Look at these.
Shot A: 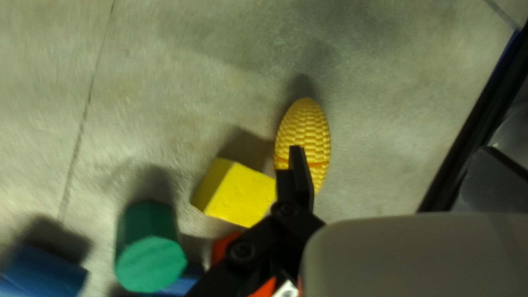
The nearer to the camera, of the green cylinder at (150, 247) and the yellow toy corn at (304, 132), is the green cylinder.
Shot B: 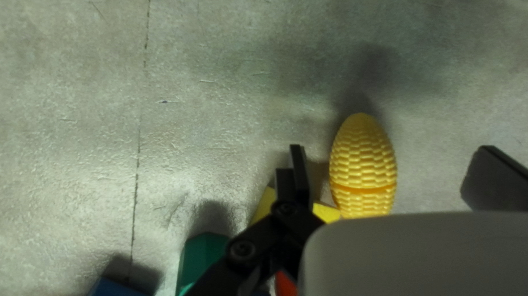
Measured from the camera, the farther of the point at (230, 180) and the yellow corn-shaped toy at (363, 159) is the point at (230, 180).
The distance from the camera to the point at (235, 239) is 99 mm.
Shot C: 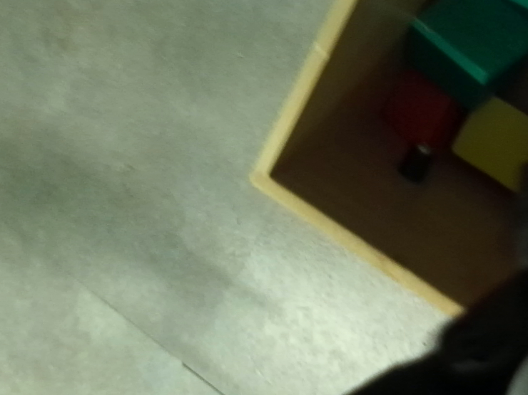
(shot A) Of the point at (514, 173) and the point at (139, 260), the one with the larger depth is the point at (139, 260).
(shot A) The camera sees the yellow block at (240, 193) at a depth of 184 mm.
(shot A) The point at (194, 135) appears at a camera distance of 188 mm.
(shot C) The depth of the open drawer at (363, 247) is 256 mm.
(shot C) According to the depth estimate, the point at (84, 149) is 475 mm from the camera.
